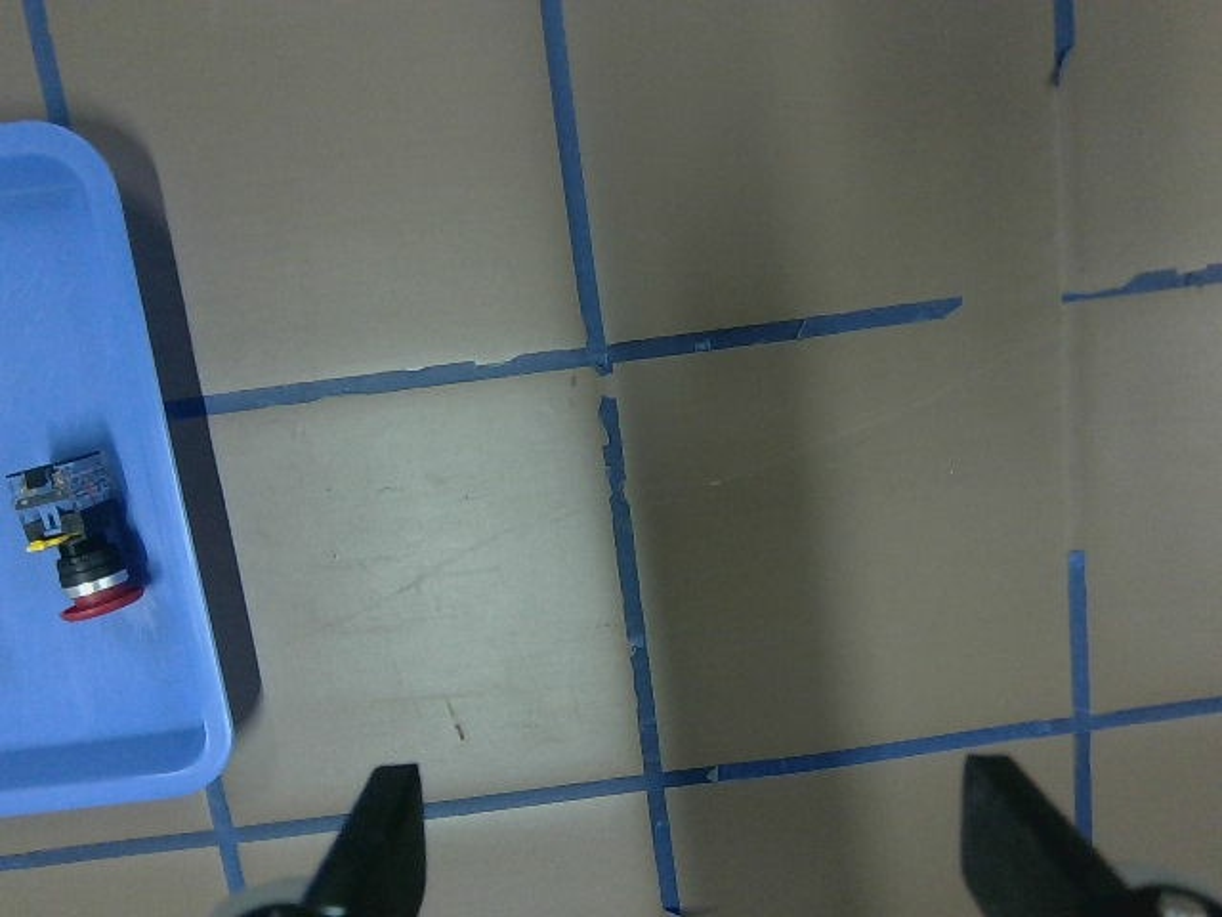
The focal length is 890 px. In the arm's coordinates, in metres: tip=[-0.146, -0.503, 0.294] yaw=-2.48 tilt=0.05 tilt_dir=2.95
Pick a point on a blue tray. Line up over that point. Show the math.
Blue tray: at (111, 702)
Spot straight below the gripper: (625, 485)
Error right in the image ≈ -0.277 m
Error up in the image ≈ -0.112 m
Image right, in the arm's axes = (cos(yaw), sin(yaw)) = (cos(-2.48), sin(-2.48)) = (-0.789, -0.614)
Image up, in the arm's axes = (-sin(yaw), cos(yaw)) = (0.614, -0.789)
Move = error right · image right + error up · image up = -0.277 · (-0.789, -0.614) + (-0.112) · (0.614, -0.789) = (0.150, 0.258) m
New position = tip + move = (-0.146, -0.503) + (0.150, 0.258) = (0.004, -0.245) m
Length of the move = √(0.150² + 0.258²) = 0.298 m
Lined up already (within 0.02 m)? 0.298 ≥ 0.02, so no
